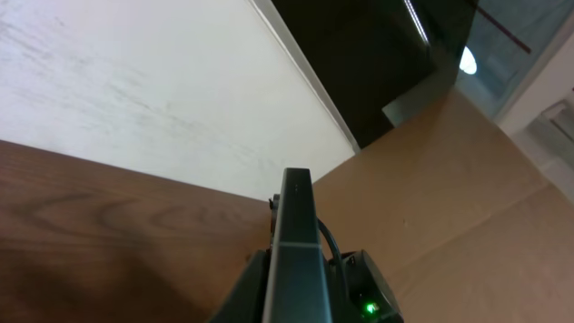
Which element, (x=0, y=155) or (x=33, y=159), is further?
(x=33, y=159)

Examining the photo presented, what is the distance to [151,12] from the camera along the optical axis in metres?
0.341

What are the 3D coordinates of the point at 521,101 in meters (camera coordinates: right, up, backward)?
(1.767, 0.450, -2.178)

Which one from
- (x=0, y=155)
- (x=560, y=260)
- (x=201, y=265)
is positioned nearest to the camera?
(x=0, y=155)

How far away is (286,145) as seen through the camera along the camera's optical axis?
79.2 cm

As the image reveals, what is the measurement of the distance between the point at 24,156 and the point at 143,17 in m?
0.246

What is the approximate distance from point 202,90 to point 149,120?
0.325 ft

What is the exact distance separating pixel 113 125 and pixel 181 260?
0.257 m

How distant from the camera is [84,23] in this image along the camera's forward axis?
12.43 inches

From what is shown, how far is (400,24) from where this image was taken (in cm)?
71.0

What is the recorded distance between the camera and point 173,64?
413 mm

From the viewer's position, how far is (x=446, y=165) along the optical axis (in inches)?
38.37

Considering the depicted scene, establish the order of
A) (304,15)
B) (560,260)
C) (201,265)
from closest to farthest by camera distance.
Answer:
(304,15), (201,265), (560,260)

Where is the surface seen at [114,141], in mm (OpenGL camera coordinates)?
(-278, 32, -476)

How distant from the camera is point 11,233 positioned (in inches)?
12.78

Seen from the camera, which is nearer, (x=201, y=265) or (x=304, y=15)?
(x=304, y=15)

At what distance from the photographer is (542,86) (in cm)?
201.0

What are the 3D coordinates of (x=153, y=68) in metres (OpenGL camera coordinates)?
(-0.182, 0.127, -0.404)

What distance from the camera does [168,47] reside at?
388 millimetres

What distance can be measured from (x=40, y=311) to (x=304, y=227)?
1.210ft

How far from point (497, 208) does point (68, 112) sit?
42.47 inches

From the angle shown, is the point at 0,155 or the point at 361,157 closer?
the point at 0,155

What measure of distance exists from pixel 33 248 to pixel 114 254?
0.101 m
